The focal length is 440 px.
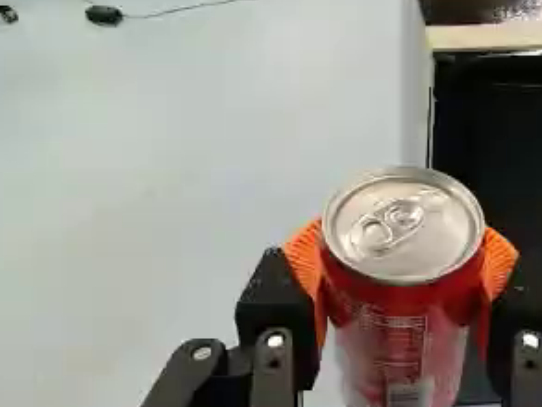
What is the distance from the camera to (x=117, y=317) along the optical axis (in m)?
1.196

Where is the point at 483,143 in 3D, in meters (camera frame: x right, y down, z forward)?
(0.220, -0.061, 0.428)

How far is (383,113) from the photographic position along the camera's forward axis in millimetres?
1585

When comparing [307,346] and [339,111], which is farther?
[339,111]

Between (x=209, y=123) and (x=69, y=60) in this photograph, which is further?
(x=69, y=60)

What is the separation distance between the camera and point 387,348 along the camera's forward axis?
0.156m

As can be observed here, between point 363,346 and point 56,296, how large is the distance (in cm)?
124.2

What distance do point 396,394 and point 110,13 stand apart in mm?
2718

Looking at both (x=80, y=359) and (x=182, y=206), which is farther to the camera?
(x=182, y=206)

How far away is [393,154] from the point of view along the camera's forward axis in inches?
56.00

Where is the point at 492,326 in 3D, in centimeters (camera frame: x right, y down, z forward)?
(6.8, 4.0, 13.0)

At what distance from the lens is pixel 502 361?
0.123 meters

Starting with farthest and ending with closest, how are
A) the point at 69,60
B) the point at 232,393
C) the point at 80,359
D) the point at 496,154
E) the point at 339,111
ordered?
the point at 69,60 > the point at 339,111 > the point at 80,359 > the point at 496,154 > the point at 232,393

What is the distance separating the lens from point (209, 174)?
1514 millimetres

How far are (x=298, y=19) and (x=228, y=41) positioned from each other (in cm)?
38.2

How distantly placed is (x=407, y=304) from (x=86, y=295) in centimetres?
123.2

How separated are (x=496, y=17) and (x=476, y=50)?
8.5 cm

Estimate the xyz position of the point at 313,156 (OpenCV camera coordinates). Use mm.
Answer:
(139, -153, 1481)

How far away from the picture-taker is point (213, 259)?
1261 millimetres

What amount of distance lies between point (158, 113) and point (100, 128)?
191mm

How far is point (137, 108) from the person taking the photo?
6.145 ft

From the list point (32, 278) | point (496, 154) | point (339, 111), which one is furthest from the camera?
point (339, 111)

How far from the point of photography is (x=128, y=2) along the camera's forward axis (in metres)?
2.728
